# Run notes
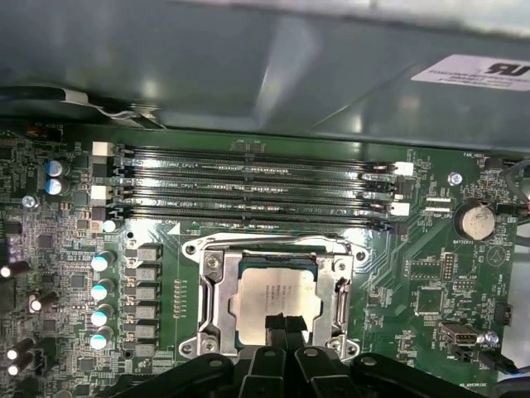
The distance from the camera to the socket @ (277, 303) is 17.7cm.
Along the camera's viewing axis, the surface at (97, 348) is 17.0cm out.
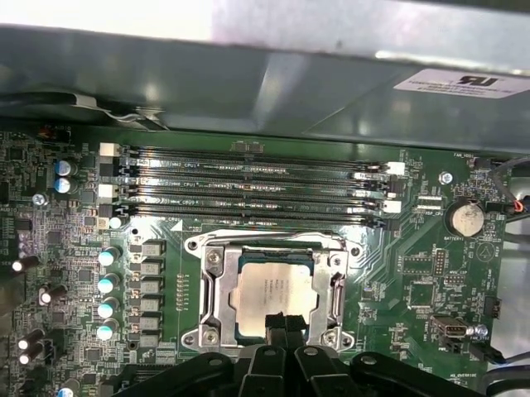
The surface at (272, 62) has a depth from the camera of 7.6cm.
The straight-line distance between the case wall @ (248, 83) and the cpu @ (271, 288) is 12.2cm.
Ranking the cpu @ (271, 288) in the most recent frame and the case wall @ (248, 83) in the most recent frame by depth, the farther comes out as the cpu.
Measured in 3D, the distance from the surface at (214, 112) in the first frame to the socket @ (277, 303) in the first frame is 10.4cm.
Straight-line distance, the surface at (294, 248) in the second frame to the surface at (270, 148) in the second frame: 5.8cm.
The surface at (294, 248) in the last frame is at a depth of 18.7cm.
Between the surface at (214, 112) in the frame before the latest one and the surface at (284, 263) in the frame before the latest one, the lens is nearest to the surface at (214, 112) in the frame before the latest one.
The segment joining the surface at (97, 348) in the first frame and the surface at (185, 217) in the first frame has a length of 8.2cm.
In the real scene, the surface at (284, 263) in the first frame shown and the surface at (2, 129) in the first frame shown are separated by 15.8cm, point to point.
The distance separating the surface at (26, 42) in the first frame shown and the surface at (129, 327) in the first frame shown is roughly 14.6cm.
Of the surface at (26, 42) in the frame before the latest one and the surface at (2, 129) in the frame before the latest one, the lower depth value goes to the surface at (26, 42) in the frame before the latest one.
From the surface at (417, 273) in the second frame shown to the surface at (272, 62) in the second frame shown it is 17.3cm.
